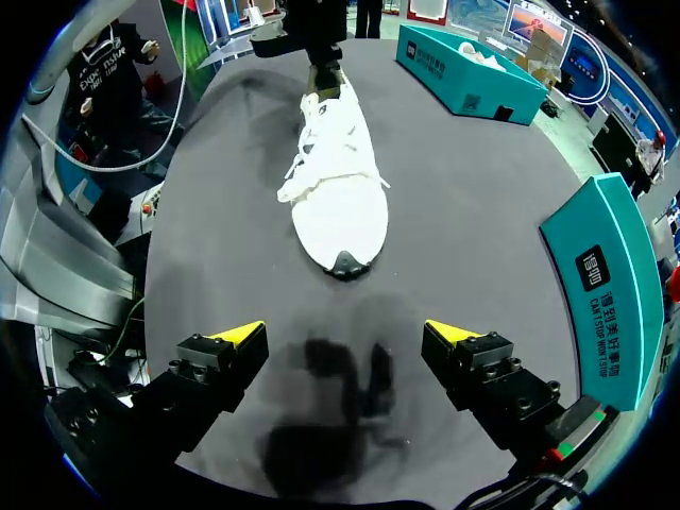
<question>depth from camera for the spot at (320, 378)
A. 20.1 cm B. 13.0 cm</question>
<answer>A.</answer>
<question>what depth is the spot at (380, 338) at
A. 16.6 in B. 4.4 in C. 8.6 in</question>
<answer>C.</answer>
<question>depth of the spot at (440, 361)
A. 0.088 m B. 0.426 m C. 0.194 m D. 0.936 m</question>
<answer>A.</answer>
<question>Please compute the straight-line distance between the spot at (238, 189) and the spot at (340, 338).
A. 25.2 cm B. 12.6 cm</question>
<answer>A.</answer>
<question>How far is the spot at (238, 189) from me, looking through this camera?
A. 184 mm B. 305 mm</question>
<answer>B.</answer>
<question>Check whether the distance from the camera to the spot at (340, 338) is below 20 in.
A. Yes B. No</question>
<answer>A.</answer>
